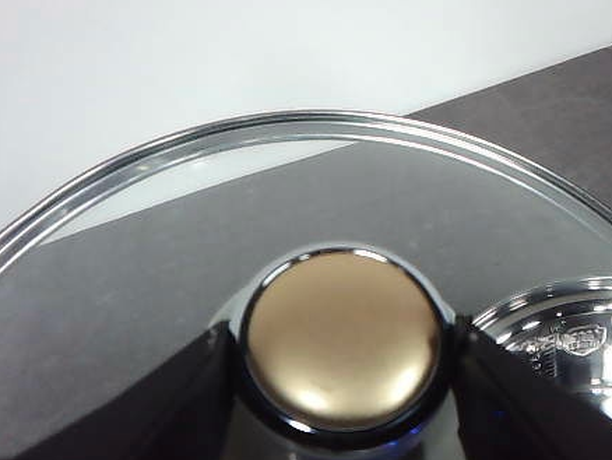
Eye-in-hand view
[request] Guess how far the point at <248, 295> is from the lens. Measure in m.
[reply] 0.122
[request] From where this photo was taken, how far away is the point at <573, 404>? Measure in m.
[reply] 0.092
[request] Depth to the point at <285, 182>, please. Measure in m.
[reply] 0.783
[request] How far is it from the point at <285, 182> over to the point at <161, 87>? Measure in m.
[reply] 0.182
